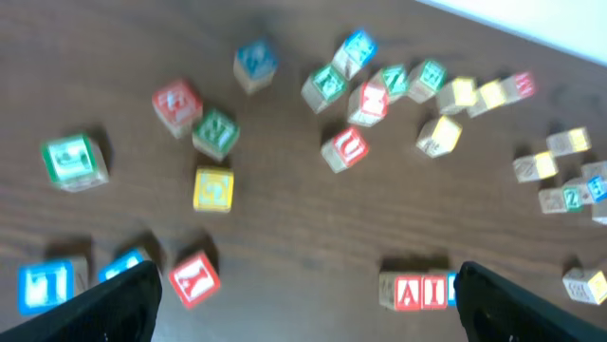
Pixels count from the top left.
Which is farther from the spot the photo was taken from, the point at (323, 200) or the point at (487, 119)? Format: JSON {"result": "point at (487, 119)"}
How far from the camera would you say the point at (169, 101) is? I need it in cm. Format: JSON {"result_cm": 25.5}
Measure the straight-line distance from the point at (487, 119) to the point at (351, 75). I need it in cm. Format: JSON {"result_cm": 20.6}
